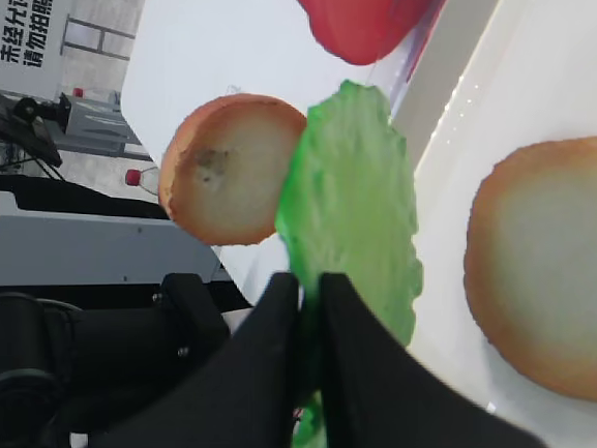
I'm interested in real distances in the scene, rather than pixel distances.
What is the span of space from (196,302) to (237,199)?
0.180m

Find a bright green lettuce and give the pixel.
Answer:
[354, 208]

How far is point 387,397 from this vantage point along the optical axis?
2.72 inches

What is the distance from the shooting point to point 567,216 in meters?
0.184

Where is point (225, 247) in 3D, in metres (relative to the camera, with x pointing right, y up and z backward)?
(-0.060, -0.019, -0.415)

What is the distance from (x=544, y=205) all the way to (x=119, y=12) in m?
2.846

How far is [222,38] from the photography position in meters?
0.443

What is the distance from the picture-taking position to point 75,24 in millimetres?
2370

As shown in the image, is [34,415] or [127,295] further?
[127,295]

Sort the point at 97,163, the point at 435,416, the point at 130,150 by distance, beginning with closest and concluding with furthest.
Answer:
1. the point at 435,416
2. the point at 130,150
3. the point at 97,163

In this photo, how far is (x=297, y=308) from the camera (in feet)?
0.344

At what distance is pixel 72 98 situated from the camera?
43.07 inches

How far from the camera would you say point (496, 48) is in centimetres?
23.2

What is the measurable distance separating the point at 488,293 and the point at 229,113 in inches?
6.12

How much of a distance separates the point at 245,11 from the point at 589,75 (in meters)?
0.294

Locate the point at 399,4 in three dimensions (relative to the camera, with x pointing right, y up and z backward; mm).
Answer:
(50, 109, -246)

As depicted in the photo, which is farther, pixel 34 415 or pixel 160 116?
pixel 160 116

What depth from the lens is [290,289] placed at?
0.108m
